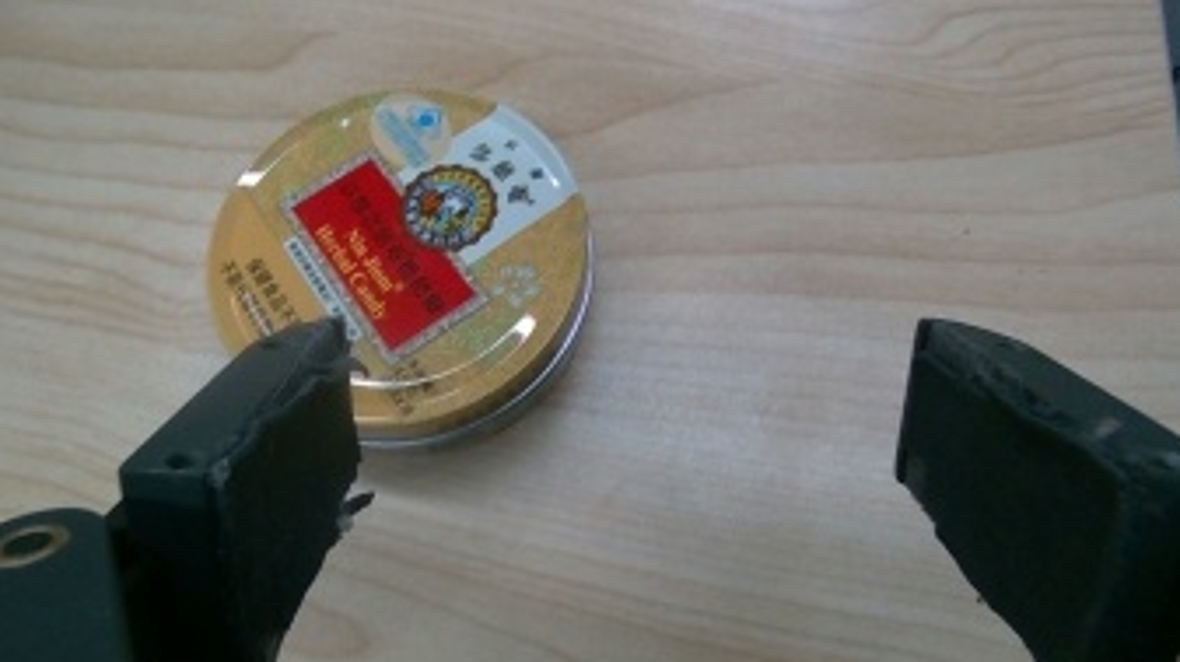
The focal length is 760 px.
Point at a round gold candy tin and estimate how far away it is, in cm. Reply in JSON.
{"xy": [404, 215], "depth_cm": 14.0}
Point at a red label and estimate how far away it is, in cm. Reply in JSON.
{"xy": [404, 281], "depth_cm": 13.4}
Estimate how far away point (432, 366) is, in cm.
12.8
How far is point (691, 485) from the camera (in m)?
0.141
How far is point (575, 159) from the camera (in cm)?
17.0
